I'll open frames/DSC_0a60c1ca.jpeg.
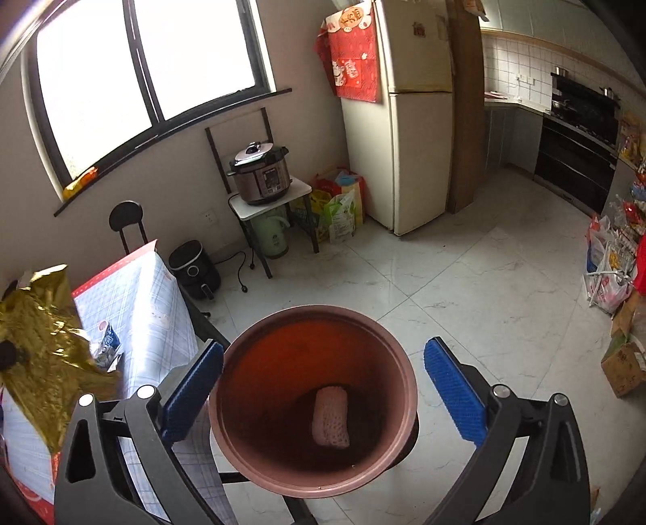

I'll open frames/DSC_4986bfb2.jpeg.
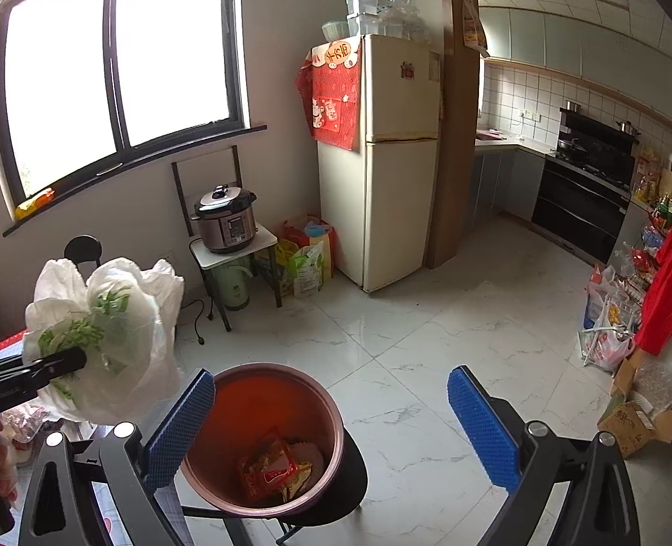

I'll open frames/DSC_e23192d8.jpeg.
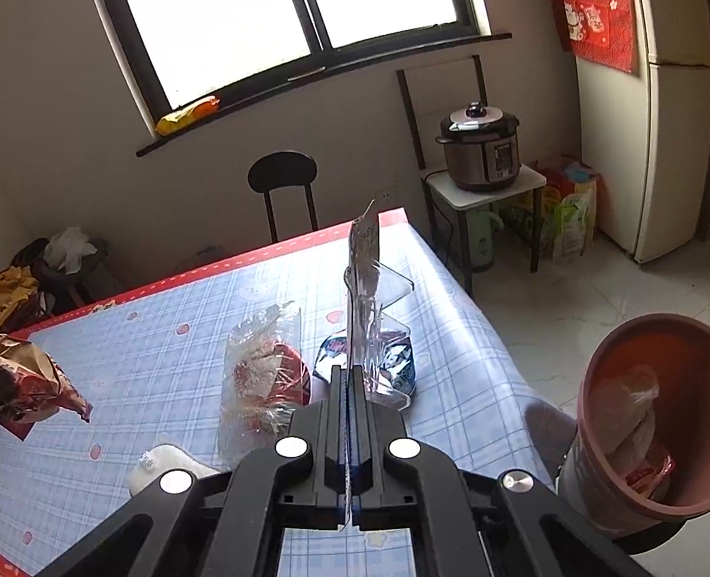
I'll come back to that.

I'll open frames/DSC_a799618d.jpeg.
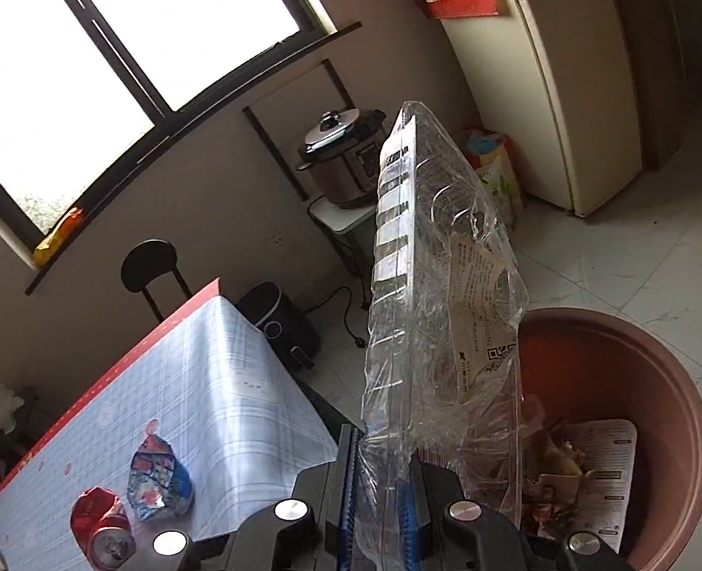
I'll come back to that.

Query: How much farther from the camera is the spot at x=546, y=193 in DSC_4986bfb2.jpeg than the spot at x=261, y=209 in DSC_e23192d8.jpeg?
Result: 65.3 centimeters.
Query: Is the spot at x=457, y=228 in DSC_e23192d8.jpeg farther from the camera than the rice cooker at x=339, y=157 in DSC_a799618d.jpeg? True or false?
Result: True.
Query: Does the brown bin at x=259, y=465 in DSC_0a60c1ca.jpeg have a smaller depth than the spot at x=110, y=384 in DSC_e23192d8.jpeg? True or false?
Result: True.
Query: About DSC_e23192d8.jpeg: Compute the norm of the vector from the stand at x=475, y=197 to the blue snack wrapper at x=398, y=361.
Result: 98.4 centimeters.
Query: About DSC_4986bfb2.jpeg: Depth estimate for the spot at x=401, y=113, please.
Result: 115.9 centimeters.
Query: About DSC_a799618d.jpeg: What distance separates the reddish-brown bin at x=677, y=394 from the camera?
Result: 20.9 centimeters.
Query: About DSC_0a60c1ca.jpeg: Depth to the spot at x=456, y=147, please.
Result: 124.8 centimeters.
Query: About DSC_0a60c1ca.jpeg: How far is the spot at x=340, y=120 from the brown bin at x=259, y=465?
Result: 173.0 centimeters.
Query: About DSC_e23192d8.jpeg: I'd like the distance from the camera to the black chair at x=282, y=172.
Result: 106.8 centimeters.
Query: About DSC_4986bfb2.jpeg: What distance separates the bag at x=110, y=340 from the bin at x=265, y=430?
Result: 44.3 centimeters.
